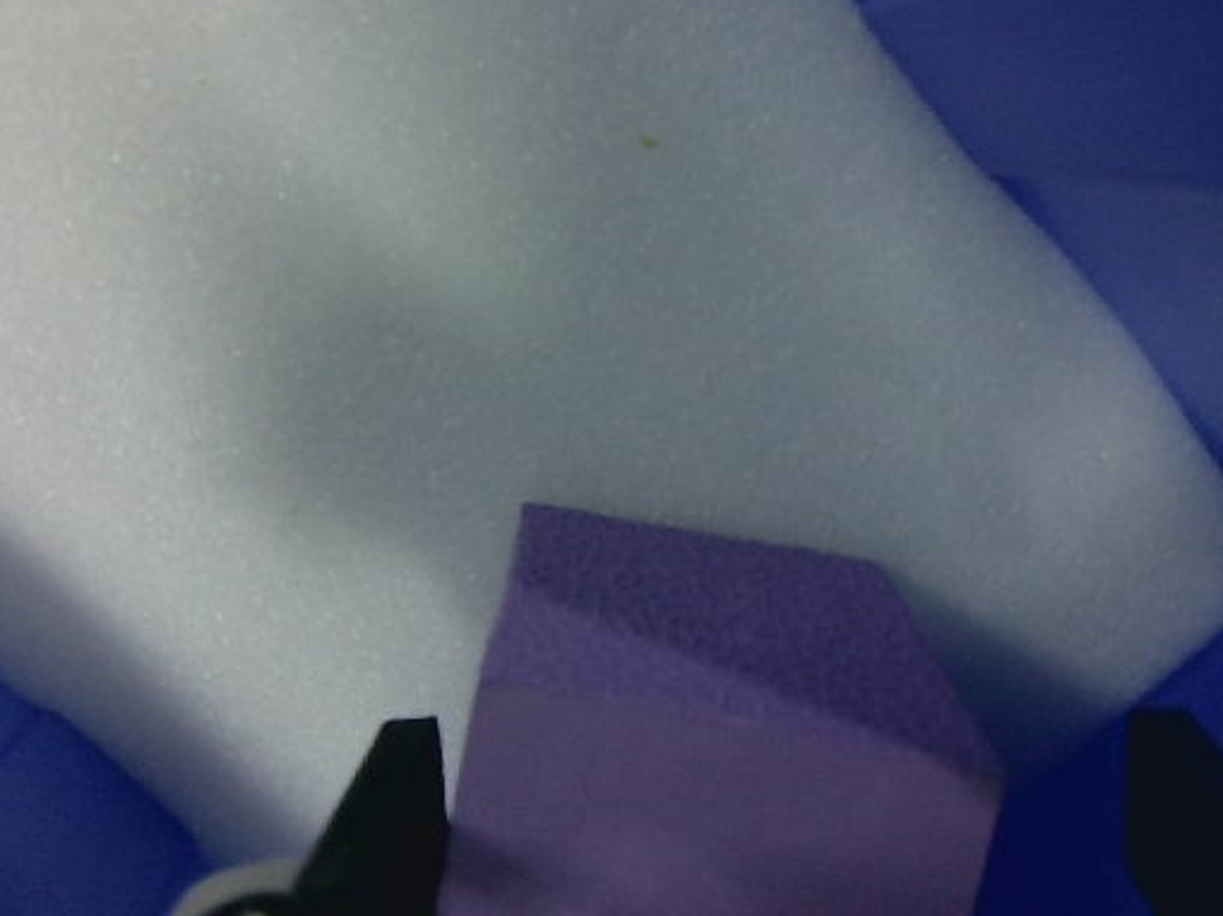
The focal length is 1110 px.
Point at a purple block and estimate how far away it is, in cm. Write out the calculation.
Position in the image: (717, 748)
Endpoints: (474, 707), (999, 782)
Apparent span = √((999 − 474)² + (782 − 707)²) = 530 px
Physical span ≈ 5.9 cm
Distance from the camera = focal length × physical span / apparent span = 1110 × 5.9 / 530 = 12.4 cm
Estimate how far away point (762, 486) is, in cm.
17.9
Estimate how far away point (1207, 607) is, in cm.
18.7
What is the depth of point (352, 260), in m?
0.17
